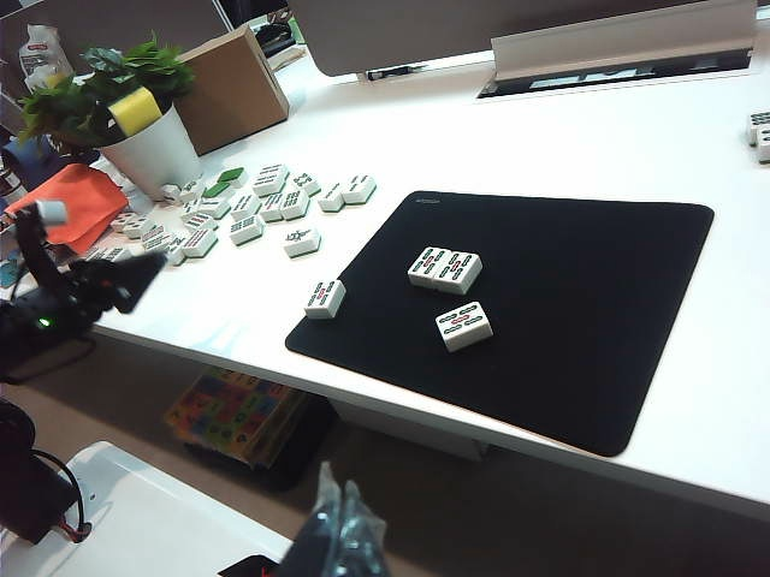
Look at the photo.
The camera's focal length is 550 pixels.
Query: Is the lone tile small enough across to fit a 7 cm opening? (Y/N)
Result: Y
Query: How far does the lone tile at (326, 299) sit from the potted plant at (161, 153)? A rough figure will do.
Result: 60 cm
Query: Tell me: the lone tile or the cardboard box, which is nearer the camera?
Result: the lone tile
